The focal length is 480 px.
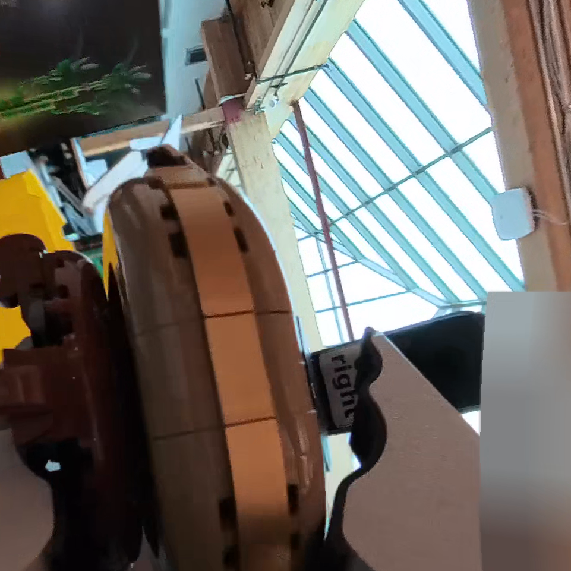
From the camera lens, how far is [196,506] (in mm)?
68

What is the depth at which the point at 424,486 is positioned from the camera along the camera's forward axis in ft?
0.262

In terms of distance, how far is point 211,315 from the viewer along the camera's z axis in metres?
0.076

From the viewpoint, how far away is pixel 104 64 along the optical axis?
0.465 metres
